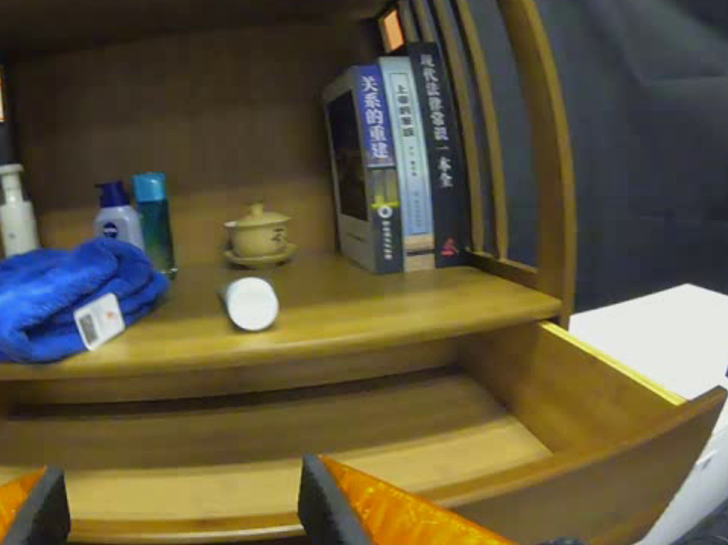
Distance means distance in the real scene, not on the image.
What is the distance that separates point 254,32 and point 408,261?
0.42 m

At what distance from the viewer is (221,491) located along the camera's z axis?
0.34m

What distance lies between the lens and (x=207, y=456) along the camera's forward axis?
385mm

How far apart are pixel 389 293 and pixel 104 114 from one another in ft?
1.53

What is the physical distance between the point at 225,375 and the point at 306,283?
0.14 meters

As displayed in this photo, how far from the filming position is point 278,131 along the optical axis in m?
0.65

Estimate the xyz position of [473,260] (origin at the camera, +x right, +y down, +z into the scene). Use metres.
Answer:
(0.123, -0.015, 0.543)

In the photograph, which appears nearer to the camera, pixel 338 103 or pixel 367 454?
pixel 367 454

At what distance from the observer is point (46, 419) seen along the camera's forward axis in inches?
16.13

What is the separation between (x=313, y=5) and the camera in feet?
1.85

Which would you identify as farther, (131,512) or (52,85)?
(52,85)

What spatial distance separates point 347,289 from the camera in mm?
481

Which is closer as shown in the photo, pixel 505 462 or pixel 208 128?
pixel 505 462

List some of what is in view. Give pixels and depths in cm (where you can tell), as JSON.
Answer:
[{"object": "folded blue towel", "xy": [35, 301], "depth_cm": 27.5}, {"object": "blue-capped bottle", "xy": [114, 216], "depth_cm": 53.6}, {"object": "white cylinder", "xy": [251, 302], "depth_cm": 36.3}, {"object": "white bottle", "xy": [14, 211], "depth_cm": 47.0}, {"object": "small lidded teacup", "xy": [257, 236], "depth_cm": 58.1}, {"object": "white box", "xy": [713, 377]}]

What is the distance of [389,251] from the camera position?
0.53 m

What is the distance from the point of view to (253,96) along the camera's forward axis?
0.63 m

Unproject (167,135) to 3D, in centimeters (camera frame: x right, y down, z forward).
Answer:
(-25.3, -21.5, 60.9)

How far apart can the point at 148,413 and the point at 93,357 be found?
6.56 inches
